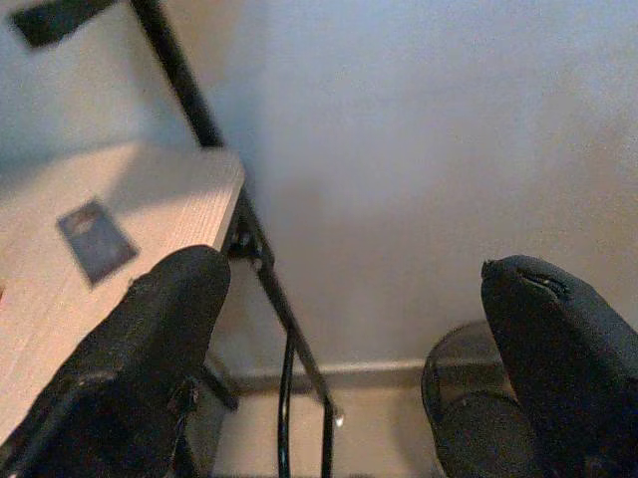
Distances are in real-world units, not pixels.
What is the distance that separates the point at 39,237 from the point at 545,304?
1.442ft

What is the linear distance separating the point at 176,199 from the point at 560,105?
42.4 cm

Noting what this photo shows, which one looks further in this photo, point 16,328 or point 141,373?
point 16,328

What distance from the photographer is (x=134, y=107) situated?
1.491 feet

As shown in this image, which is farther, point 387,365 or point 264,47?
point 387,365

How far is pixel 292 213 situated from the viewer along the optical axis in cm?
57.7

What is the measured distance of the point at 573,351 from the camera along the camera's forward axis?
0.068 metres

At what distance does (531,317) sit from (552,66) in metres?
0.440

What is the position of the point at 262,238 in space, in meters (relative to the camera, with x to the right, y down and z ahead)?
(-0.083, -0.001, 0.561)

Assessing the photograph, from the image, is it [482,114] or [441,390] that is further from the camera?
[441,390]

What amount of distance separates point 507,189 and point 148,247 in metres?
0.445

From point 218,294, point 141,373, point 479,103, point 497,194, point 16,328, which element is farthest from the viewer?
point 497,194

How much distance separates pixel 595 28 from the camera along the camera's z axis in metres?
0.393

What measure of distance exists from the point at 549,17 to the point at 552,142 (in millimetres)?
149

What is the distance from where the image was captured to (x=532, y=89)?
439 millimetres

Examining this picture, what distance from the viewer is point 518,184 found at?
530 mm

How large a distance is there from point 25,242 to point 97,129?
163 millimetres

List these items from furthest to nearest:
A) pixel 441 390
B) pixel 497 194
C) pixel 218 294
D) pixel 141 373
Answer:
pixel 441 390 > pixel 497 194 > pixel 218 294 > pixel 141 373

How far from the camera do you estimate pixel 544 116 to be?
0.460m

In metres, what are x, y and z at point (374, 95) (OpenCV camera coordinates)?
(0.057, -0.160, 0.451)

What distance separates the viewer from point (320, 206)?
56.8 centimetres

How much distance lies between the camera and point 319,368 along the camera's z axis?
902 millimetres

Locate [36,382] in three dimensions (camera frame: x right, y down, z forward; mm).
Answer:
(-187, 94, 264)
